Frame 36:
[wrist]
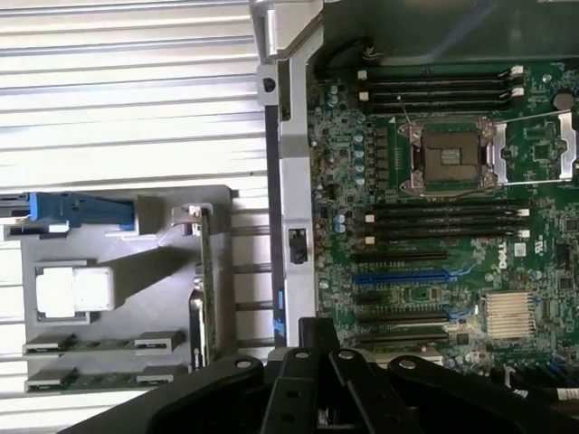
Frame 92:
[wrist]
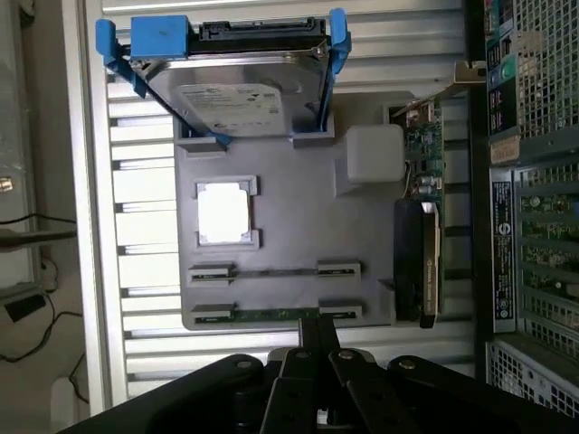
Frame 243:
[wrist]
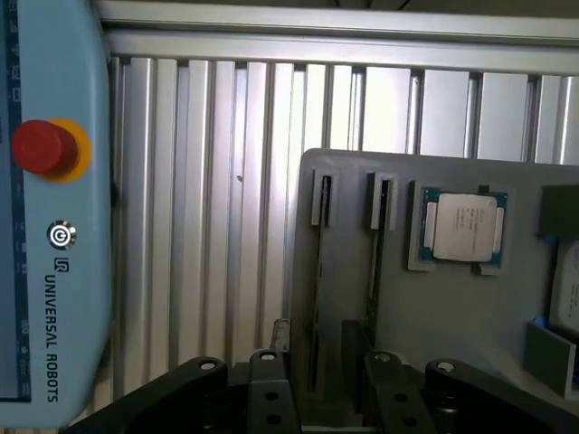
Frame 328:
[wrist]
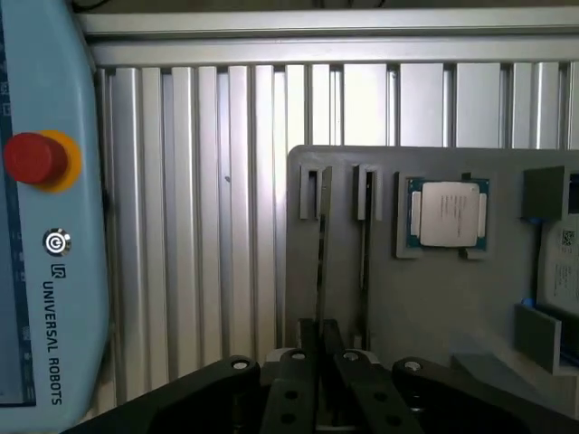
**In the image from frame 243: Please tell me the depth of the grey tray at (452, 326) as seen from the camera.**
24.1 centimeters

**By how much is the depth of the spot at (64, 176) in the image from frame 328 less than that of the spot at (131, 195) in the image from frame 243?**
3.8 centimeters

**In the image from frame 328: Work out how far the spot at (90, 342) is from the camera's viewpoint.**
22.1 centimeters

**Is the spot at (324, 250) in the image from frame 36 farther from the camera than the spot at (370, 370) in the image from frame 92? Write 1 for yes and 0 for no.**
1

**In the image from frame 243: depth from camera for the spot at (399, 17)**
23.7 centimeters

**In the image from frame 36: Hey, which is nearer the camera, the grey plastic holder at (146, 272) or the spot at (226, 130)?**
the grey plastic holder at (146, 272)

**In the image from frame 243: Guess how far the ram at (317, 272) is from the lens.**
24.0 centimeters

